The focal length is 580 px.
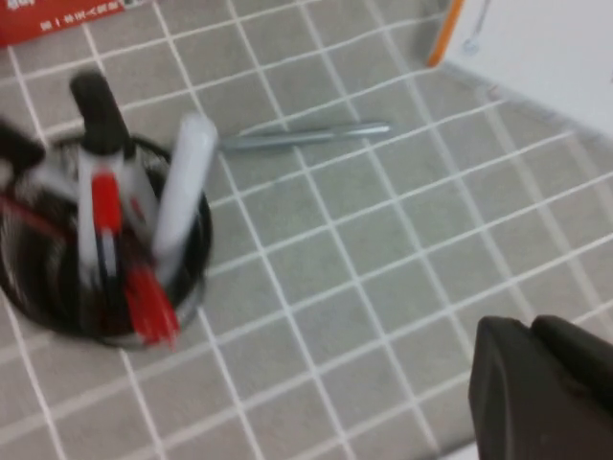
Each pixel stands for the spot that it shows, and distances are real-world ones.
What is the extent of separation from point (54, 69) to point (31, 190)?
0.495 ft

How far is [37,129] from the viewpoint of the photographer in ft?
1.178

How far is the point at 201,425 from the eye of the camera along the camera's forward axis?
0.326 meters

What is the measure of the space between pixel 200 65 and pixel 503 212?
0.732 feet

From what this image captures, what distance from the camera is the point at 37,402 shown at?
12.50 inches

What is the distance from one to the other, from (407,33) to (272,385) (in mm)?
262

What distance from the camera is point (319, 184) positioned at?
37.4 centimetres

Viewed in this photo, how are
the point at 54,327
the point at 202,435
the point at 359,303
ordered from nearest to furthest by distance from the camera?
the point at 54,327, the point at 202,435, the point at 359,303

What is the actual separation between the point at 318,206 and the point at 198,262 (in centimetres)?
12.2

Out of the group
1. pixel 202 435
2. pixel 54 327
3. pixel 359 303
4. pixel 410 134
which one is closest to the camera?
pixel 54 327

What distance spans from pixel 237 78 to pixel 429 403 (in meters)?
0.241

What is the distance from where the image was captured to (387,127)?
15.33 inches

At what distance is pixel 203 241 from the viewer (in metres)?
0.268

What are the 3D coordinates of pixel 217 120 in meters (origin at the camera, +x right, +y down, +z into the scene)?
(-0.054, -0.076, 0.377)

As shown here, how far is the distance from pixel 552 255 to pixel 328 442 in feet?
0.623

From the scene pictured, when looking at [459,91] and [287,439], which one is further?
[459,91]

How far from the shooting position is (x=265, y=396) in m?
0.335

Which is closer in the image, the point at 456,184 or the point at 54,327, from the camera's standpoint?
the point at 54,327

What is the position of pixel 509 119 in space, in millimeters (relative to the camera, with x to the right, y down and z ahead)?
(145, -83, 407)

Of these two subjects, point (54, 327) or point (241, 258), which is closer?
point (54, 327)

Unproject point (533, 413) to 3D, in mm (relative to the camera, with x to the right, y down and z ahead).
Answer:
(31, 23, 77)

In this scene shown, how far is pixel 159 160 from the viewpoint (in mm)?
298

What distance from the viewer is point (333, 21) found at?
1.348 feet
